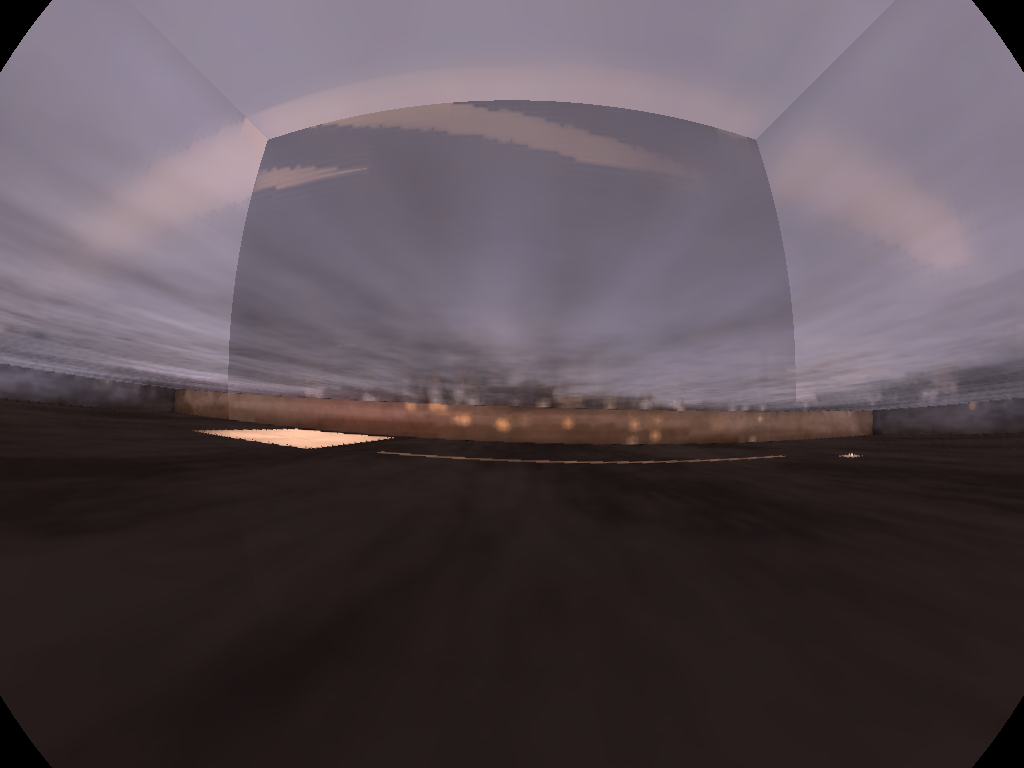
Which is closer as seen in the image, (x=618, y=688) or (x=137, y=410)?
(x=618, y=688)

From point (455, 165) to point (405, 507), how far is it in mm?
485

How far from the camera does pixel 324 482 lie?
585 mm

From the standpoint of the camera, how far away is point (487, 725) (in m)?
0.106

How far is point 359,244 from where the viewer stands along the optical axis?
0.125m

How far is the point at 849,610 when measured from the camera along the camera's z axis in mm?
135

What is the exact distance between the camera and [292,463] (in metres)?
0.735

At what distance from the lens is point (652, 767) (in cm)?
7.3

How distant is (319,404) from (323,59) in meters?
2.339

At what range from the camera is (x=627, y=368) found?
1.399ft

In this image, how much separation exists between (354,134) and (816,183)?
0.121 meters

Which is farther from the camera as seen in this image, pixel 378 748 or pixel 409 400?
pixel 409 400

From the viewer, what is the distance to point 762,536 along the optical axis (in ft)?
1.062

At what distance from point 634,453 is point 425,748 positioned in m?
1.447

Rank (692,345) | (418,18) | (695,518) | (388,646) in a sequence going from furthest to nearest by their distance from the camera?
(695,518)
(692,345)
(388,646)
(418,18)

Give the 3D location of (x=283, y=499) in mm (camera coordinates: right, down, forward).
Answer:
(-329, 167, 431)

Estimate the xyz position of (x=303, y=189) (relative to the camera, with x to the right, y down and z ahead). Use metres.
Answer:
(-0.062, -0.058, 0.084)

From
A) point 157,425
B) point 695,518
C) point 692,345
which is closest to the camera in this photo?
point 692,345

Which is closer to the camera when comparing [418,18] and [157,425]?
[418,18]

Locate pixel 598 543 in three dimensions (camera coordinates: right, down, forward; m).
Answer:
(0.095, 0.174, 0.361)

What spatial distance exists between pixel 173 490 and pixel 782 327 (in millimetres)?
713

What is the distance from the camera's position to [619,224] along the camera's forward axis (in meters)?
0.108

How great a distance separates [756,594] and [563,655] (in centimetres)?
16.4
